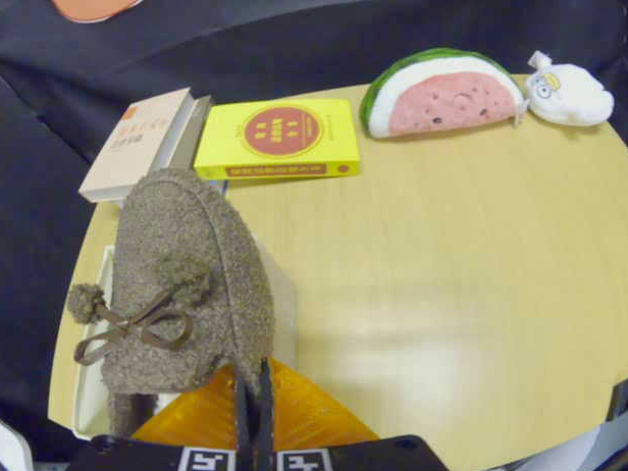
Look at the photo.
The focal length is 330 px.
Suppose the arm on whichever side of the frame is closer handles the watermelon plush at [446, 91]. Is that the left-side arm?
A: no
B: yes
A: no
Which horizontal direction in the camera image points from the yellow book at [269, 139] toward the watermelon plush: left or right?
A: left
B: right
B: right
